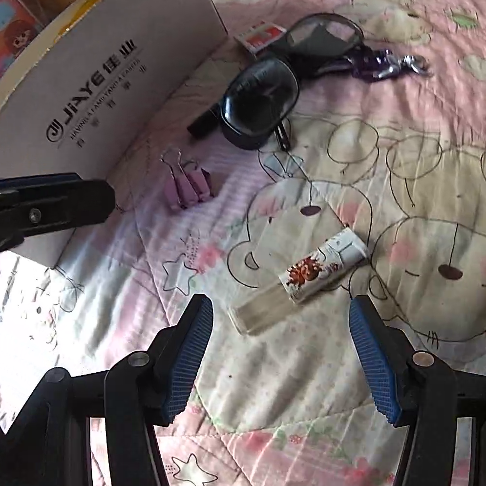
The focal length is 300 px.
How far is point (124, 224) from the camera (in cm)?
21.0
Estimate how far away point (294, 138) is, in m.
0.199
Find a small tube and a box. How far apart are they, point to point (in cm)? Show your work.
Small tube: at (305, 282), depth: about 15.2 cm
Box: at (95, 86), depth: about 18.8 cm
Difference in the image plane: about 21.2 cm
Depth difference = 18.8 - 15.2 = 3.6 cm
Straight-line distance = sqrt(difference in the image plane^2 + depth difference^2) = sqrt(21.2^2 + 3.6^2) = 21.5 cm
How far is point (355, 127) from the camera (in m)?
0.190
